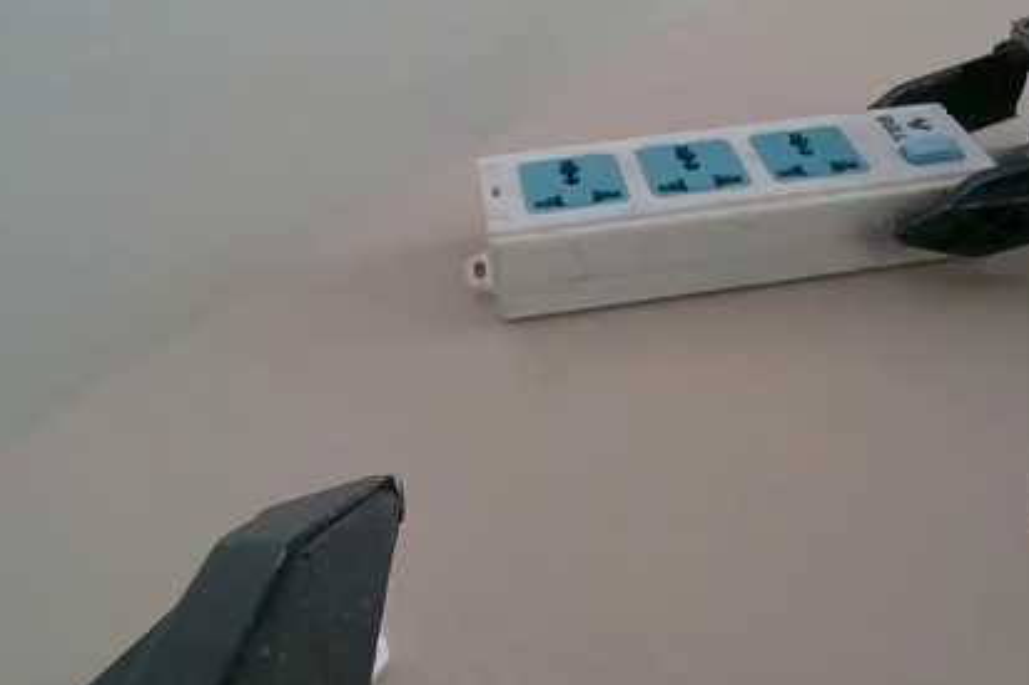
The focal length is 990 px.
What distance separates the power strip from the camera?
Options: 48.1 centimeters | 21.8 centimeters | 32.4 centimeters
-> 32.4 centimeters
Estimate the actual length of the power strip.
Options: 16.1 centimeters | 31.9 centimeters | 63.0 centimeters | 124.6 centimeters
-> 16.1 centimeters
